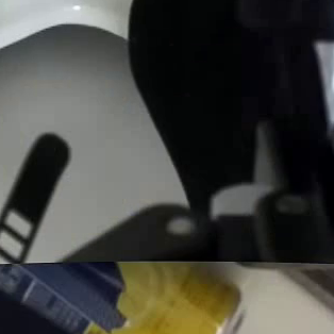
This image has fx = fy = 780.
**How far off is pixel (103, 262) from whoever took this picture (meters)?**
0.11 meters.

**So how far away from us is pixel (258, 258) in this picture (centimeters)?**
12 centimeters.

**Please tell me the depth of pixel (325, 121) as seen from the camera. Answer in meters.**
0.16 meters.

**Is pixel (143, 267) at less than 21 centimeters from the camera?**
Yes.

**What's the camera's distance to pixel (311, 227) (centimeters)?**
12 centimeters.

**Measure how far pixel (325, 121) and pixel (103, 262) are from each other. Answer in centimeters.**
6 centimeters.

